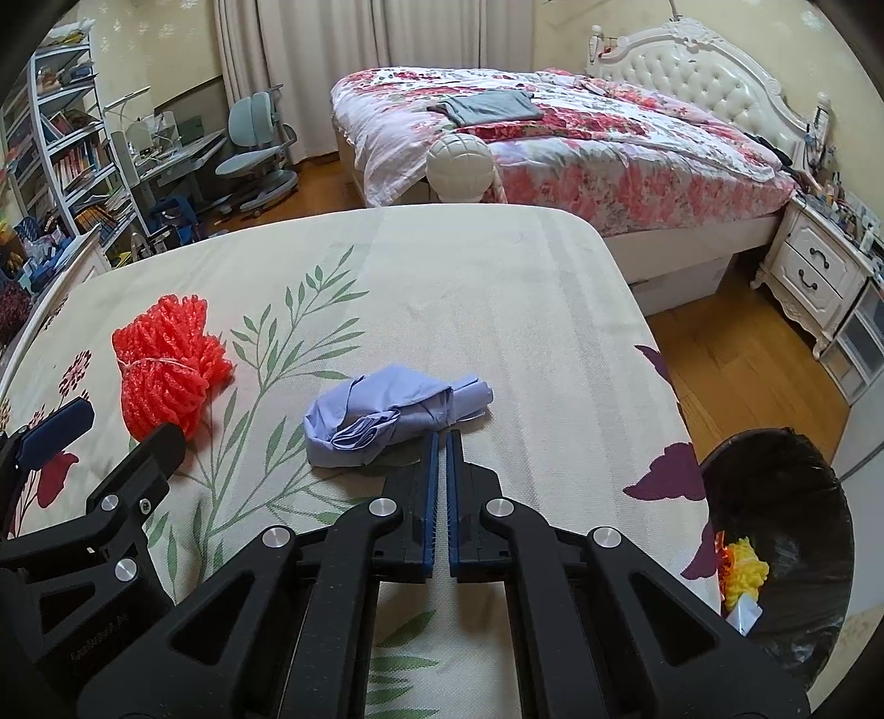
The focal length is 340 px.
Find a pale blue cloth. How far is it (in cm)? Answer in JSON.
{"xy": [391, 405], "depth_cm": 11.8}
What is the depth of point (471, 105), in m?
0.486
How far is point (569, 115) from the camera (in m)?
0.510
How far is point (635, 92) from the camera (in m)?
1.057
